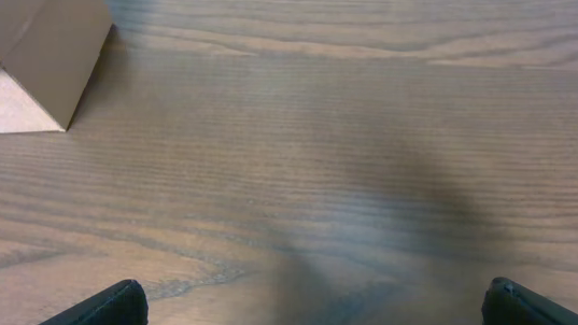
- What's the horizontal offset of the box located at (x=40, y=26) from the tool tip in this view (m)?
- left by 0.181 meters
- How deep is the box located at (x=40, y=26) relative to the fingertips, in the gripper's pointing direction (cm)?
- 17.8 centimeters
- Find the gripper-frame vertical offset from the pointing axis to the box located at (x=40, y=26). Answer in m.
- up by 0.068 meters
